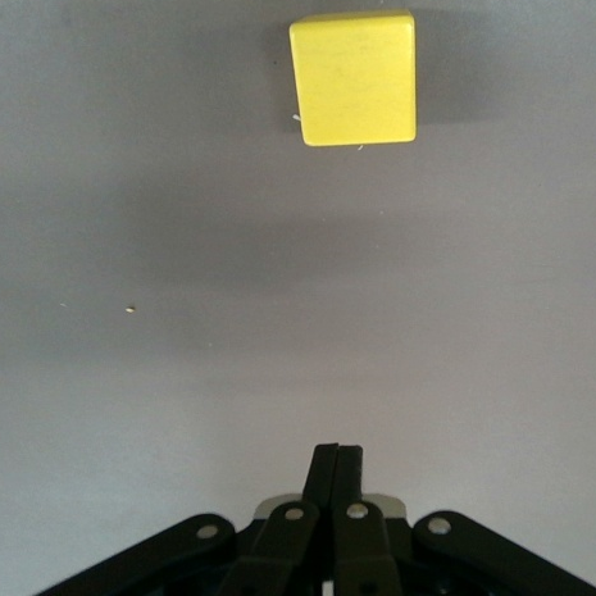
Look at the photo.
Q1. Could you tell me the width of the block? Round it.
A1. Around 5 cm

